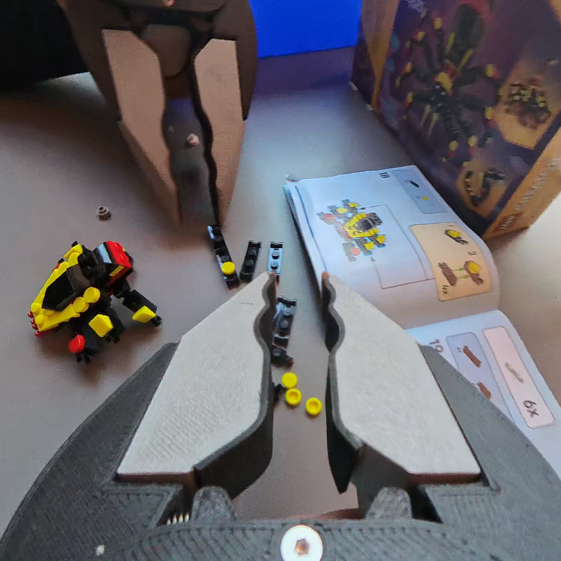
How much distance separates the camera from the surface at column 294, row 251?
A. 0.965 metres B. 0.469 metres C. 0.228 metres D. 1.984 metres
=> C.
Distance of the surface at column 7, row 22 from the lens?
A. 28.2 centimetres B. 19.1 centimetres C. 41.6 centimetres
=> A.
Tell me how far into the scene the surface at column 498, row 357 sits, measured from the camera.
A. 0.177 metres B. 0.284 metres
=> A.
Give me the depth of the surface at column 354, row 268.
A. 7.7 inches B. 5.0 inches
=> A.
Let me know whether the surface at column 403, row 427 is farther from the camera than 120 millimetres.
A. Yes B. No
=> B.
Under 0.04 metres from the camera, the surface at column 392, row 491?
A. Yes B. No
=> B.
